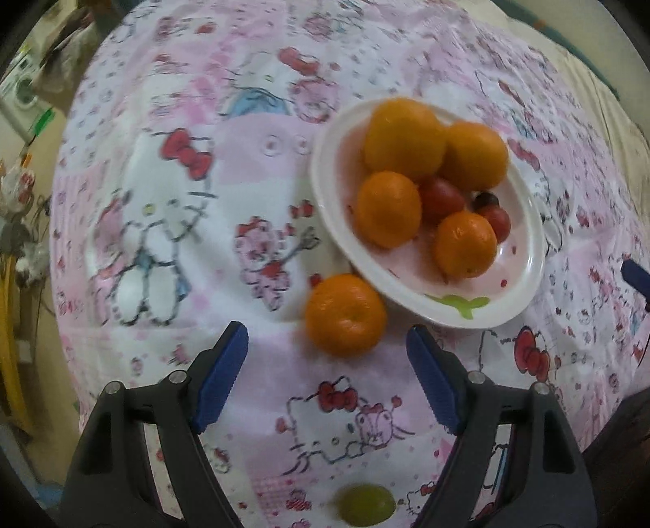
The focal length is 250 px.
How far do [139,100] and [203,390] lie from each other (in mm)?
238

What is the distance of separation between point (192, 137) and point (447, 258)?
0.187 meters

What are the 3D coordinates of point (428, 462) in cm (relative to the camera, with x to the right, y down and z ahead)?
(6.5, 12.9, 11.1)

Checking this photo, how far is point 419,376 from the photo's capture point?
0.093m

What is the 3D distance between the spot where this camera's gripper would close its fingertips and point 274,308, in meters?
0.030

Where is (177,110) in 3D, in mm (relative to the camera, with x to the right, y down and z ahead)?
(-115, -116, 143)

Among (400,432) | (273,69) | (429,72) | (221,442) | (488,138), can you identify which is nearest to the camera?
(221,442)

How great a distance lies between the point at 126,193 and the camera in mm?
119

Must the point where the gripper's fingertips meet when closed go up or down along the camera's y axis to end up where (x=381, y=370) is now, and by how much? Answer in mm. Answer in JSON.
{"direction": "down", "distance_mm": 30}

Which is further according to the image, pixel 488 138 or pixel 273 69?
pixel 273 69

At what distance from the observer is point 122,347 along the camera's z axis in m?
0.099

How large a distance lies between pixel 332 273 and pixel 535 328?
178 millimetres

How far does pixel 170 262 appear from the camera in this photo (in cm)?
12.0

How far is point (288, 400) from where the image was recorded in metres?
0.119

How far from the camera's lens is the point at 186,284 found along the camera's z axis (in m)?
0.120

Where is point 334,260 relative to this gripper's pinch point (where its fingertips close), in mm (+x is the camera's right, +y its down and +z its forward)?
(5, -35, 17)

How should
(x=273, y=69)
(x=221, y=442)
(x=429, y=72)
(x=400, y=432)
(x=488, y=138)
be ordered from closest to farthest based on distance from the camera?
(x=221, y=442)
(x=400, y=432)
(x=488, y=138)
(x=273, y=69)
(x=429, y=72)

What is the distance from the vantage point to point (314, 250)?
14.6 centimetres

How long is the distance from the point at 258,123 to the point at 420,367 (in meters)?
0.182

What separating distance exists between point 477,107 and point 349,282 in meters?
0.267

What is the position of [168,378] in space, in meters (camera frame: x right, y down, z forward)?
(-0.054, 0.040, 0.066)

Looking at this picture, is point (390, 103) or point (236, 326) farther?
point (390, 103)

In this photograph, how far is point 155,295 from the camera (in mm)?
113

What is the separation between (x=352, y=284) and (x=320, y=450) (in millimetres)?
96

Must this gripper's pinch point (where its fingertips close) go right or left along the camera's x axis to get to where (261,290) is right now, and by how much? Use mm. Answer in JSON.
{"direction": "left", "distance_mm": 35}

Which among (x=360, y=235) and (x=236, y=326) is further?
(x=360, y=235)

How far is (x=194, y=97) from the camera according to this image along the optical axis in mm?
153
